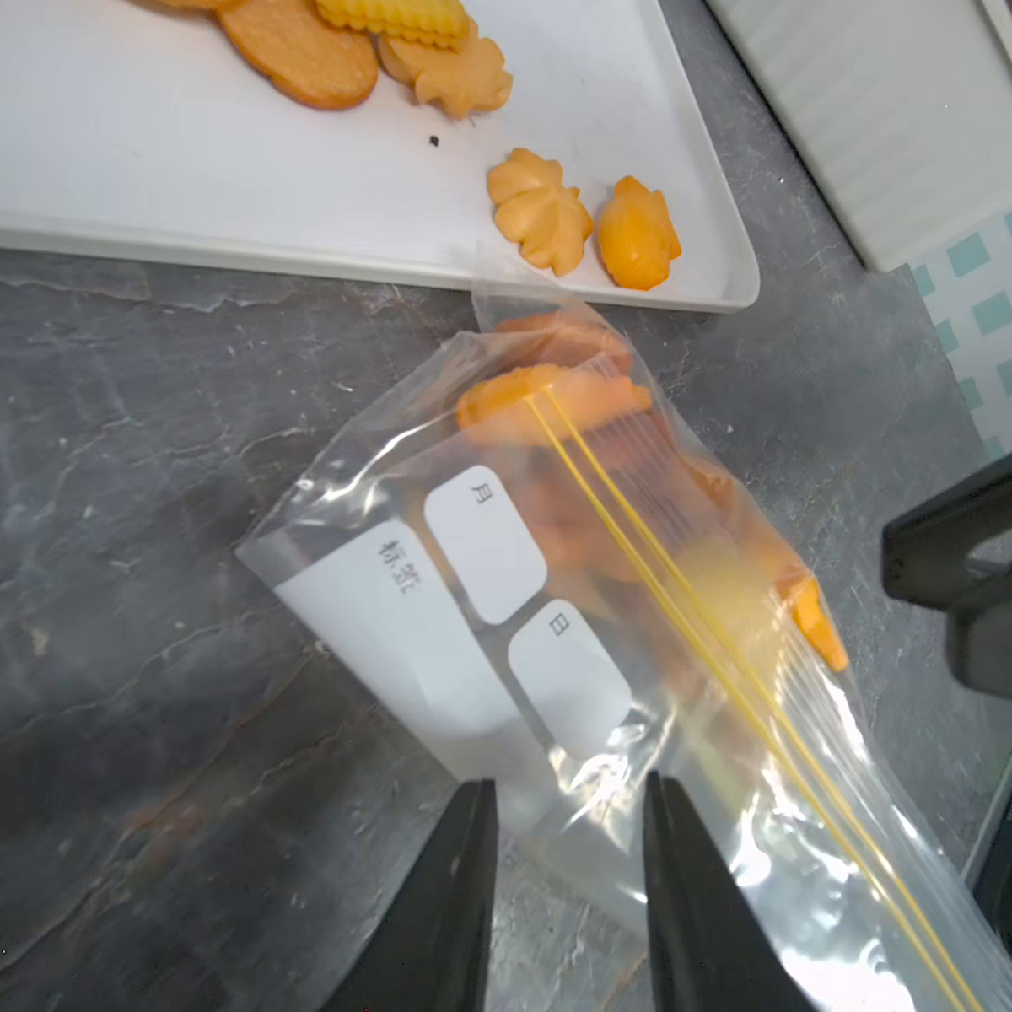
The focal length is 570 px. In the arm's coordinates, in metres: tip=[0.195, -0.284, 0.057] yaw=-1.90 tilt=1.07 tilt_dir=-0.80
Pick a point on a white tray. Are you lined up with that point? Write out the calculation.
White tray: pixel (37, 124)
Where the gripper would land if it went straight down: (529, 808)
Error right in the picture: about -0.103 m
Error up in the picture: about 0.117 m
Picture right, in the arm's axes = (cos(yaw), sin(yaw)) = (cos(-1.90), sin(-1.90)) = (-0.323, -0.946)
Picture up, in the arm's axes = (-sin(yaw), cos(yaw)) = (0.946, -0.323)
Move = error right * picture right + error up * picture up = -0.103 * (-0.323, -0.946) + 0.117 * (0.946, -0.323) = (0.144, 0.060) m
Target = tip + move = (0.195, -0.284) + (0.144, 0.060) = (0.339, -0.224) m
Distance to move = sqrt(0.144^2 + 0.060^2) = 0.156 m
Lined up (within 0.02 m)? 0.156 >= 0.02, so no
